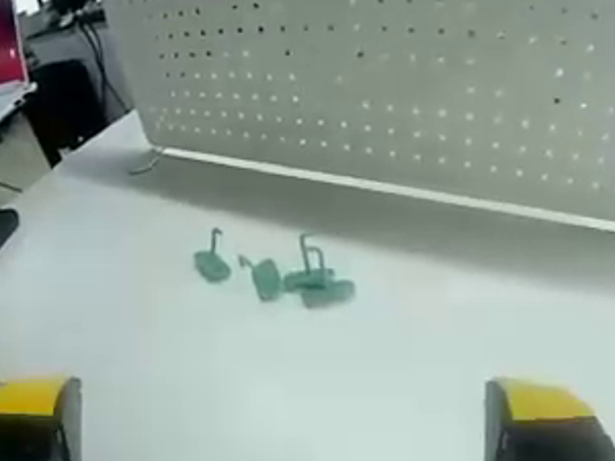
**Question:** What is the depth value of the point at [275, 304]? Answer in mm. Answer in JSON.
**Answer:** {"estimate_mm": 368}

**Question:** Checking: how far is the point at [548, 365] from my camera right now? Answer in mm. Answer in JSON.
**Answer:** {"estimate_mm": 277}

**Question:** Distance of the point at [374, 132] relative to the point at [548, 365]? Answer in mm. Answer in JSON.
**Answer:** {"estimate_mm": 272}

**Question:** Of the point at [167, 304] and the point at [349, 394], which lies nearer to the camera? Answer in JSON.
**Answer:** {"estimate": "point at [349, 394]"}

